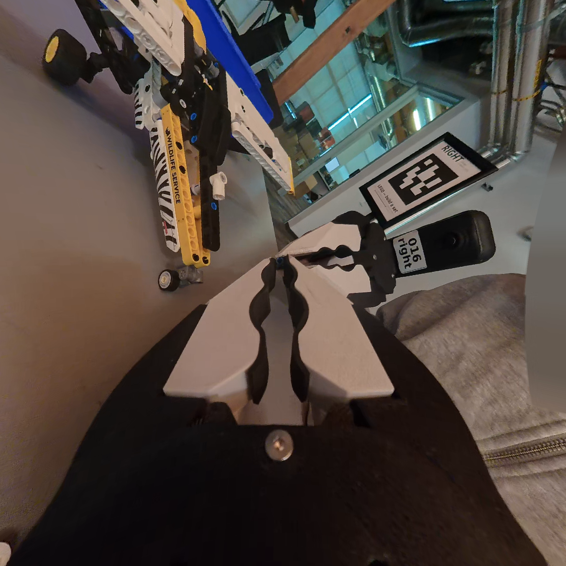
The surface at (365, 37) lies at roughly 4740 mm from the camera.
From the viewpoint of this photo, the small loose wheel assy near (174, 278) is 154 mm away.
From where the picture was taken, the grey bench near (61, 275) is about 113 mm away.
Relative to the camera, the surface at (26, 319) sits at a depth of 96 mm.
Measured in 3D, the distance from the grey bench near (61, 275) to the small loose wheel assy near (174, 278) is 54 mm.
Of the surface at (113, 291) and the surface at (210, 84), the lower depth value goes to the surface at (113, 291).
